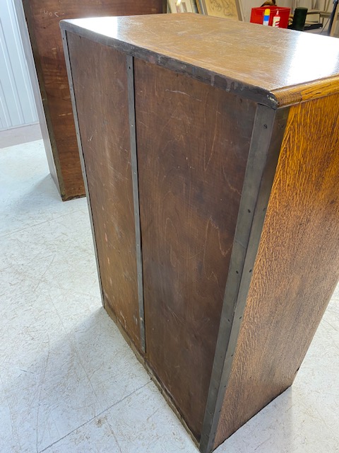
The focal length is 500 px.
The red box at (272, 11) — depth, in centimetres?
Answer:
~402.5 cm
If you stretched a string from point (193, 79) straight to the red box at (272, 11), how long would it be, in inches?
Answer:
~126.2 in
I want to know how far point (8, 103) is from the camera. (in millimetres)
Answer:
~4432 mm
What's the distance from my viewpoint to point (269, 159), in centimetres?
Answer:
~112.8 cm
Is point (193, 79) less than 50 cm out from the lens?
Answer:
No
